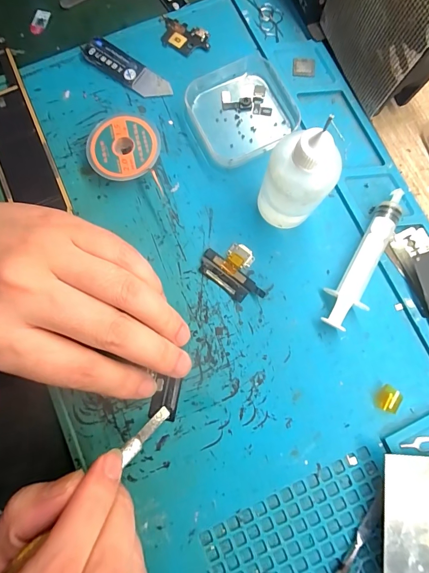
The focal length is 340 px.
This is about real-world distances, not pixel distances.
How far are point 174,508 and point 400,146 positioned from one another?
259 mm

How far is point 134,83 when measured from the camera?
222 millimetres

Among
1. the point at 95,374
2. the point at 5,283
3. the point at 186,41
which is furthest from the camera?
the point at 186,41

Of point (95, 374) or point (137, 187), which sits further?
point (137, 187)

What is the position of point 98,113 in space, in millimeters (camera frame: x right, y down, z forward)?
(-79, -119, 225)

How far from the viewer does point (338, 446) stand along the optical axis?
0.665 feet

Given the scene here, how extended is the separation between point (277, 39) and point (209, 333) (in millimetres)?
208

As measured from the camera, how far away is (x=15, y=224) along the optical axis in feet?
0.542

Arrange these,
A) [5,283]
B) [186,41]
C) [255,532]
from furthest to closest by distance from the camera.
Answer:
[186,41] > [255,532] > [5,283]

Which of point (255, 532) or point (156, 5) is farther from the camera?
point (156, 5)

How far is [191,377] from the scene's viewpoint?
0.209 m

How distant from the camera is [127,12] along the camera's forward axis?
0.231m

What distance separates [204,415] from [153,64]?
23.0 cm

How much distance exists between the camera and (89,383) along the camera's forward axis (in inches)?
6.73

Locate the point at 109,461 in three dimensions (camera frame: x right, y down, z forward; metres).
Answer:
(-0.050, 0.082, 0.178)

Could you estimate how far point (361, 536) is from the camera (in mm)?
196

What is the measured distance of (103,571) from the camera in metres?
0.149

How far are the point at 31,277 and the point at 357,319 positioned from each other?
0.175 metres

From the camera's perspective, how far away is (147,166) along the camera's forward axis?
0.208 m

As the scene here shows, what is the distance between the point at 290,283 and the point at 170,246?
78 millimetres

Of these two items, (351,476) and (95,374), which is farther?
(351,476)

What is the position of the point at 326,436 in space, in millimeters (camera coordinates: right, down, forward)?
(63, 82, 203)

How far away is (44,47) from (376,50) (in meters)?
0.226
